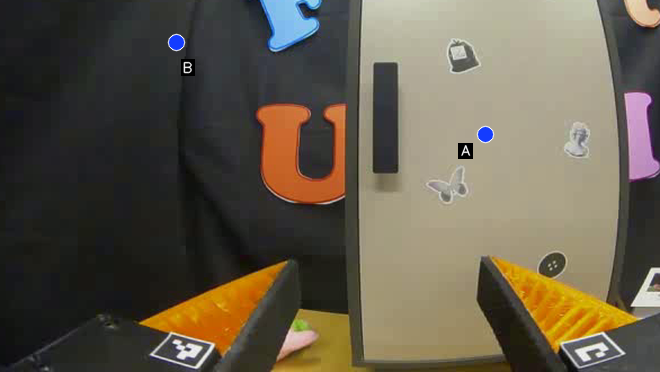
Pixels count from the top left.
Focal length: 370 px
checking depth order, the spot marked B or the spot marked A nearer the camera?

the spot marked A

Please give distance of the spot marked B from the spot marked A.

roughly 89.3 cm

